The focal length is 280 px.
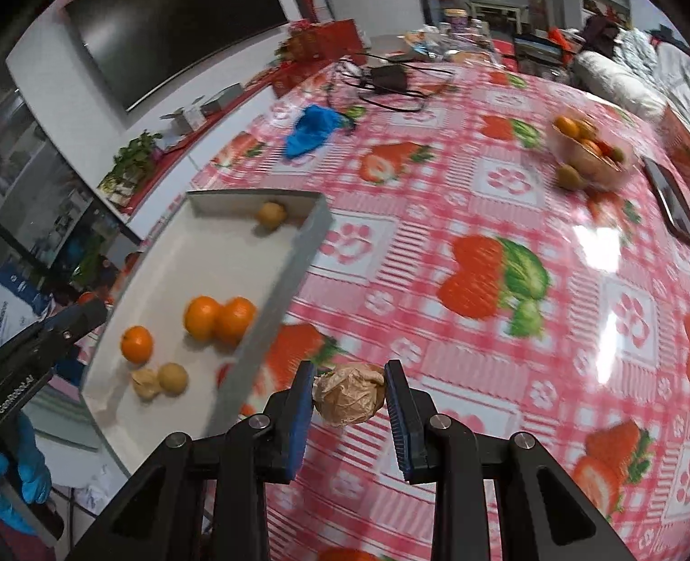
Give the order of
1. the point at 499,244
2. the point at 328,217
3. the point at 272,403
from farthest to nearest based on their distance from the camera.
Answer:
the point at 328,217 > the point at 499,244 > the point at 272,403

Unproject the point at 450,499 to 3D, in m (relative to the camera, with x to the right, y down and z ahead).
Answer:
(0.024, 0.050, 0.046)

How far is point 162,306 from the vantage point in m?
0.26

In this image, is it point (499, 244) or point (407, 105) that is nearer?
point (499, 244)

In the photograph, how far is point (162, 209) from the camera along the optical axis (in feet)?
4.37

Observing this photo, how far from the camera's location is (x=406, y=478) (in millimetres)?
64

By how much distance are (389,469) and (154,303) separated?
0.947 feet

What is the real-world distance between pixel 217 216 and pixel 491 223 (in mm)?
298

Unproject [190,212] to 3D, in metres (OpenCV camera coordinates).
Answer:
(-0.200, -0.090, 0.318)

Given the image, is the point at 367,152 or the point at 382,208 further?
the point at 367,152

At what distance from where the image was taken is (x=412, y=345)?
0.576 ft

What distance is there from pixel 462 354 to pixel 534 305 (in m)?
0.07

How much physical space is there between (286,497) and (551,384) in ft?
0.61

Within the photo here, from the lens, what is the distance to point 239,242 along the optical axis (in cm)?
27.4

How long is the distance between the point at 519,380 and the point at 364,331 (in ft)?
0.36

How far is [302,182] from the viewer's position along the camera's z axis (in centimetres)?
30.8

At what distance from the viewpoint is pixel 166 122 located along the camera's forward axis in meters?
1.37

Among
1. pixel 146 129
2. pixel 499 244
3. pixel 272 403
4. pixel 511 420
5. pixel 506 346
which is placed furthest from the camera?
pixel 146 129

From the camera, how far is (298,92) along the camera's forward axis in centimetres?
44.4

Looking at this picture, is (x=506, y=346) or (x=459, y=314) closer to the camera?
(x=506, y=346)

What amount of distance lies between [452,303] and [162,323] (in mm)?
272

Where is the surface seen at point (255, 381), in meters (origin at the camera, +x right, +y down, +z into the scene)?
(-0.066, 0.073, 0.189)

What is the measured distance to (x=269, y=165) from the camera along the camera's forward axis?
35.4 cm
